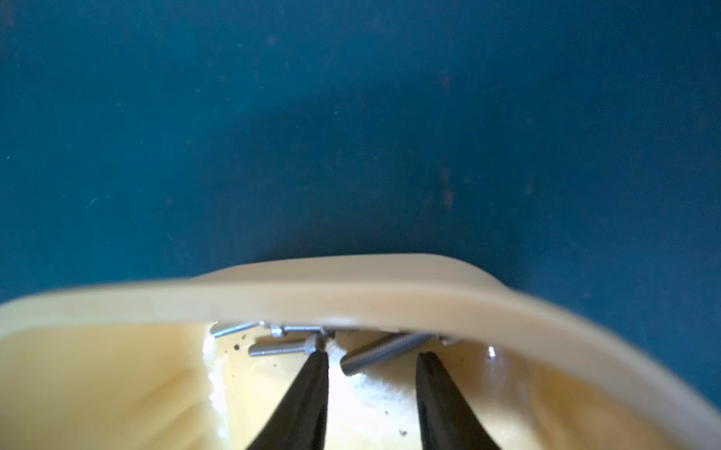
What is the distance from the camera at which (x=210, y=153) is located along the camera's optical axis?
11.5cm

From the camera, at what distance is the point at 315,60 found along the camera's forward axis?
0.331ft

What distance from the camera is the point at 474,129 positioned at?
0.092 m

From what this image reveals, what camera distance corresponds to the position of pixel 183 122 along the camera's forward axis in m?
0.117

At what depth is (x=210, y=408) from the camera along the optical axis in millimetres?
119

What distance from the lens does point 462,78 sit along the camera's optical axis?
0.091 metres

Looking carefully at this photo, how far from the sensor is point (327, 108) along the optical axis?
0.102 meters

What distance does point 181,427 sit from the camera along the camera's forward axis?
0.364 feet

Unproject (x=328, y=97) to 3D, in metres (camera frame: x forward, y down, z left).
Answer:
(0.101, -0.047, 0.013)

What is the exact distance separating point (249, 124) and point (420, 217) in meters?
0.080

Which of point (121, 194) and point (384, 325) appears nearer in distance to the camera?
point (384, 325)

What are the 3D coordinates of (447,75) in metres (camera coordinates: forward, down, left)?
(0.092, -0.049, -0.031)

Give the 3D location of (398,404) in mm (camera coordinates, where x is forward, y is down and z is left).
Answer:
(105, 68, -15)

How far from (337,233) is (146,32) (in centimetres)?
12.3

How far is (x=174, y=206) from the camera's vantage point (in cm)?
12.3

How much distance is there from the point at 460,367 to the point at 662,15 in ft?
0.409

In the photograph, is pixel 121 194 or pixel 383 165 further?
pixel 121 194

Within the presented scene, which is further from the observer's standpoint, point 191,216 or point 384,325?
point 191,216

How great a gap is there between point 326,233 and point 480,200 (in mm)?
60

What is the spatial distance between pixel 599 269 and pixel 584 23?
75 mm
